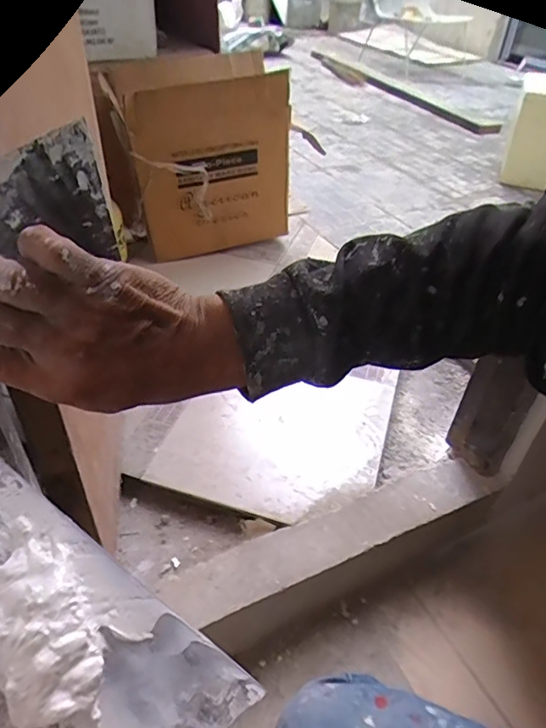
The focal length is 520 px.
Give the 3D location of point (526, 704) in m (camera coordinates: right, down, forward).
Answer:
(0.386, 0.518, 0.787)

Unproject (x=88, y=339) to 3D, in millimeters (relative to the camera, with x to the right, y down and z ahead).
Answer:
(-91, -12, 255)

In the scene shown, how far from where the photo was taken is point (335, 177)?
84.01 inches

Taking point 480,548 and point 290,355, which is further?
point 480,548

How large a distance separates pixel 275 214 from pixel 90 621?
1502 mm

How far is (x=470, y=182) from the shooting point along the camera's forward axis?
200.5 cm

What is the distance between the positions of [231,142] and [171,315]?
48.59 inches

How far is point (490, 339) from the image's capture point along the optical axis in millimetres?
314

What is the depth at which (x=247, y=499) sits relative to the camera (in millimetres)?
913

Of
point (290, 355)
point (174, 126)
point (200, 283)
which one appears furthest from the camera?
point (200, 283)

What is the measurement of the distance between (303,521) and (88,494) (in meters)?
0.364

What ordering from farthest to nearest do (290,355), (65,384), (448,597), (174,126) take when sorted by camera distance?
(174,126) → (448,597) → (290,355) → (65,384)

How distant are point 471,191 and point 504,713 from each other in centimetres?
169.9

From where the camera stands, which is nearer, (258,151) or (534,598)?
(534,598)

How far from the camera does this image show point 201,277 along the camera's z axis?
1.577 metres

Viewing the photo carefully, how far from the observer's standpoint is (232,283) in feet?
5.175

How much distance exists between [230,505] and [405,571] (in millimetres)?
347

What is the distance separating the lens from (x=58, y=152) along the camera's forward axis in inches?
11.20

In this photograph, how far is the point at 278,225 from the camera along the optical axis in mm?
1621

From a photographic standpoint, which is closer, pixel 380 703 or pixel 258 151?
pixel 380 703

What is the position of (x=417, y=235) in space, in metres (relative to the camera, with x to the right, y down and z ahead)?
(0.089, -0.079, 0.317)

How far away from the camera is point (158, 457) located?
0.978m

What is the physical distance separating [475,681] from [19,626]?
848 mm
